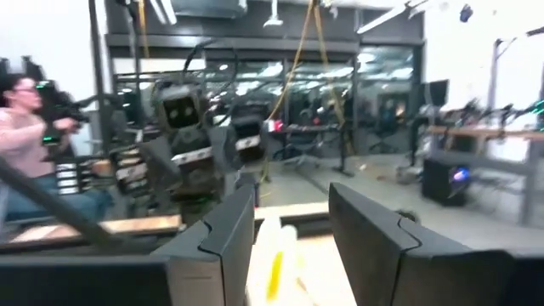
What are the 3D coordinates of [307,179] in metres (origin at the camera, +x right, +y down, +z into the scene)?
(0.534, 0.431, 4.008)

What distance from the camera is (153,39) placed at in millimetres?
4298

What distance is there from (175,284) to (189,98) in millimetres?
314

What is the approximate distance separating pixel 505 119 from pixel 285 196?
8.450ft

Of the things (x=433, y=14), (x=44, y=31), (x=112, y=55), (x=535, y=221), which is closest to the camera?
(x=535, y=221)

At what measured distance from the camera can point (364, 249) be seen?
0.249 ft

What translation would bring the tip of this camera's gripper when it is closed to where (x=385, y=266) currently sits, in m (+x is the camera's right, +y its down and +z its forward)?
(0.017, 0.009, -0.044)

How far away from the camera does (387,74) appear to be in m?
4.88

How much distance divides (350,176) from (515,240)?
2157 mm

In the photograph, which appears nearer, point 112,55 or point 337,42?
point 112,55

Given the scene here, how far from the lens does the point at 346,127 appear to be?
475.6 cm

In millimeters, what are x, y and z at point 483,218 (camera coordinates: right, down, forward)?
(1990, 645, 2555)

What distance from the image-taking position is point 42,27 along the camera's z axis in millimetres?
3220

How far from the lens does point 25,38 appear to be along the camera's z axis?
10.260 feet

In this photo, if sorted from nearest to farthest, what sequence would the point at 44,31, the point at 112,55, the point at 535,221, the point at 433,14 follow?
the point at 535,221 → the point at 44,31 → the point at 112,55 → the point at 433,14

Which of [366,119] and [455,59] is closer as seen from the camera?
[455,59]

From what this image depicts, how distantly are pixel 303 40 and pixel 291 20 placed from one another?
1.221 ft

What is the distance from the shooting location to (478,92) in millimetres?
3708

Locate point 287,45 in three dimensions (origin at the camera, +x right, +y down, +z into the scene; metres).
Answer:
(0.290, -1.745, 4.612)

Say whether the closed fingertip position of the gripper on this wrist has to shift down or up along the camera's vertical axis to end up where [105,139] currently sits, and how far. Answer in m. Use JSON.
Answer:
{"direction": "up", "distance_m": 0.074}

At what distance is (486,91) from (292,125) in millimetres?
2620

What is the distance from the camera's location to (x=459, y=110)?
3326 mm

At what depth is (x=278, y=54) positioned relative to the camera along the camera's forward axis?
4624 mm

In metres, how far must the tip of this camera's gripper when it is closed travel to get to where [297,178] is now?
4.00

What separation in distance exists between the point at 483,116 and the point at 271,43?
3.13 metres

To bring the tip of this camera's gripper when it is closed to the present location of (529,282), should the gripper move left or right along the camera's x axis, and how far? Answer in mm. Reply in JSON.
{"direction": "right", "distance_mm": 23}
